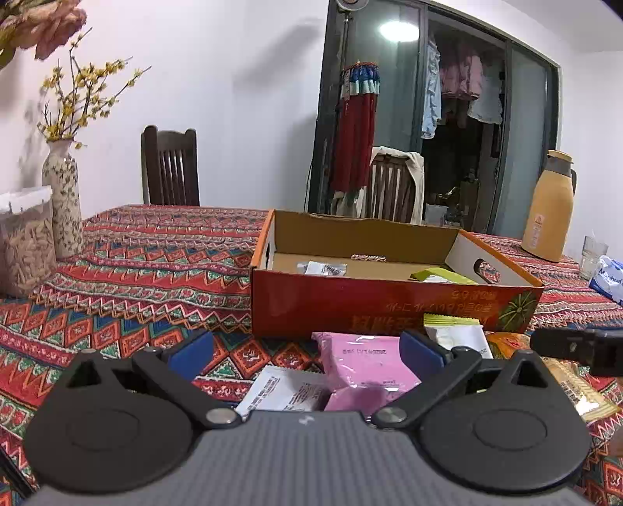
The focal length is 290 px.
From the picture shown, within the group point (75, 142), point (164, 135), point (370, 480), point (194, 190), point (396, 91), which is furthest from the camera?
point (396, 91)

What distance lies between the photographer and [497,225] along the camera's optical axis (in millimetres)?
2214

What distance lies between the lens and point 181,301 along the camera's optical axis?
0.289 meters

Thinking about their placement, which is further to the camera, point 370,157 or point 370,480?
point 370,157

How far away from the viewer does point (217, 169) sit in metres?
1.604

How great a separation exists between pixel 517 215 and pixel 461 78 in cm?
145.8

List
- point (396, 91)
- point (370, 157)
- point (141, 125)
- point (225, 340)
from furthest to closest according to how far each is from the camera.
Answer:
point (396, 91), point (370, 157), point (141, 125), point (225, 340)

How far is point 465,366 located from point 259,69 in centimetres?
202.7

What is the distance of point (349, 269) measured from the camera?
1.385 ft

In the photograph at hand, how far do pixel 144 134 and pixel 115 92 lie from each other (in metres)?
0.196

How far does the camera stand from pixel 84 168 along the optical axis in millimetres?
485

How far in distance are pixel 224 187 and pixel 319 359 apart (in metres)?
1.745

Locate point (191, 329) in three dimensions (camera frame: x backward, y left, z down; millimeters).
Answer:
(-253, 109, 65)

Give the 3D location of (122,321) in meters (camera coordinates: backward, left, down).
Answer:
(-0.241, 0.183, 0.061)

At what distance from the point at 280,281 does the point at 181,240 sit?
311mm

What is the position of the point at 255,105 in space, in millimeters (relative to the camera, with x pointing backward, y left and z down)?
(-1693, 339, -1004)

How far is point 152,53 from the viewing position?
2.052 feet

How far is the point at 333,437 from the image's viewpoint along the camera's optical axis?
0.053m

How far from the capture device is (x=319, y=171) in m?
1.812

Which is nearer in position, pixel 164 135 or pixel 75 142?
pixel 75 142

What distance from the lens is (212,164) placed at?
1.494 m

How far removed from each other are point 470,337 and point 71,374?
0.247 m

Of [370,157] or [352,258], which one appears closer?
[352,258]
